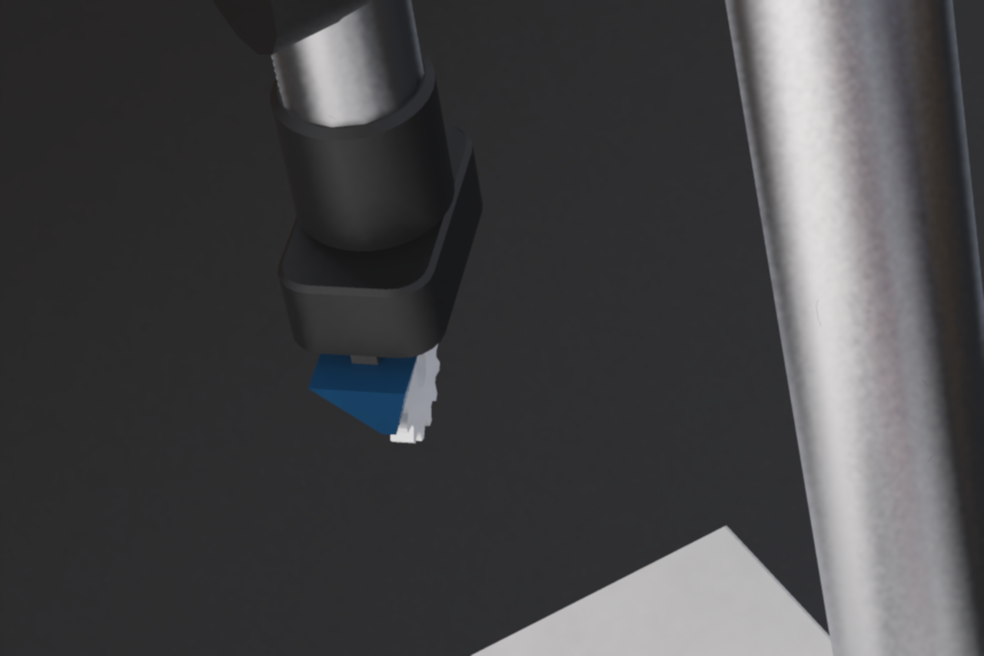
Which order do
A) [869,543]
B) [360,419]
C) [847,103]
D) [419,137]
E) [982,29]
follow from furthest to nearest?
[982,29]
[360,419]
[419,137]
[869,543]
[847,103]

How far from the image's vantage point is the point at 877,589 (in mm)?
718

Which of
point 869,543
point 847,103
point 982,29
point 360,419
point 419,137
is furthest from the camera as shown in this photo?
point 982,29

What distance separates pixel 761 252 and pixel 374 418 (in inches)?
62.62

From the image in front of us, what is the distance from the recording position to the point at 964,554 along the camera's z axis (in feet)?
2.335

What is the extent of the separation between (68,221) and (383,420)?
1.862m

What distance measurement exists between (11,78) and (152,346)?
1.856 ft

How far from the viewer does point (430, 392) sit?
1089 mm

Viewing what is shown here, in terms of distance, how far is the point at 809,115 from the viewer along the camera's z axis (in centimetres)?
62.4

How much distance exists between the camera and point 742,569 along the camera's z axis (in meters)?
1.134

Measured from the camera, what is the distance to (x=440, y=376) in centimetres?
253.7

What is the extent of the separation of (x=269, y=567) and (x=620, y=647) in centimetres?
129.3

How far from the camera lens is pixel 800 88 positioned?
620mm

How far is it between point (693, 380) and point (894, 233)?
1.825 m

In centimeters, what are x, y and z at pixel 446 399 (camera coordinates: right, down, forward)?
(-4.2, 6.6, 250.9)

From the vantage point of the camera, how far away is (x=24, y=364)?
2.670 m

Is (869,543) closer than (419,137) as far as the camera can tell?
Yes

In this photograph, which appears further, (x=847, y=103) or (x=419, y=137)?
(x=419, y=137)

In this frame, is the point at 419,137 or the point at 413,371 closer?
the point at 419,137

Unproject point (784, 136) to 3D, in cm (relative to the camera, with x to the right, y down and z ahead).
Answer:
(6.8, -4.4, 63.3)

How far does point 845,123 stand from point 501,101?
225.3cm

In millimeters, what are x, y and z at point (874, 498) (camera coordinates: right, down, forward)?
(98, 43, 697)

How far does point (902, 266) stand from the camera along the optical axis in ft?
2.132
